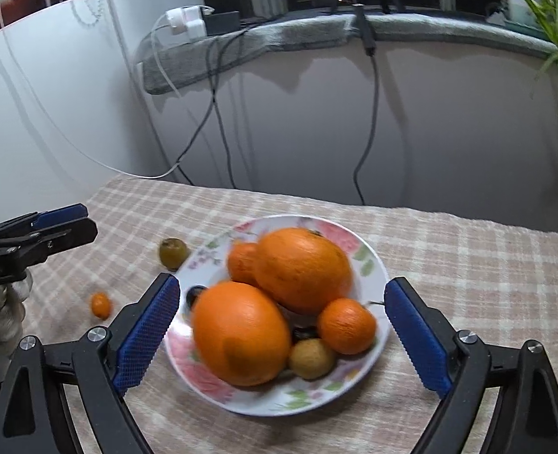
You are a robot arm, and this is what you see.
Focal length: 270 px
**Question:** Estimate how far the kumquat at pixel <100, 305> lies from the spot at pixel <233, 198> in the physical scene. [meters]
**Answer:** 0.213

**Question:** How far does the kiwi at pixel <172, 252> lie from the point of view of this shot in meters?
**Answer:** 0.270

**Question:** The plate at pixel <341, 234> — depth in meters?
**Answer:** 0.233

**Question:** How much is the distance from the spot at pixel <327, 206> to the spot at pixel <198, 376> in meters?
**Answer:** 0.225

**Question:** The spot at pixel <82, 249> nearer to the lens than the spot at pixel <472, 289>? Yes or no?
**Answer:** no

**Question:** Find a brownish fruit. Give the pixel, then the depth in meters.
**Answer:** <313, 358>, 0.152 m

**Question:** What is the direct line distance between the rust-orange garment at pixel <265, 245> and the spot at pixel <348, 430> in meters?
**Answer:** no rust-orange garment visible

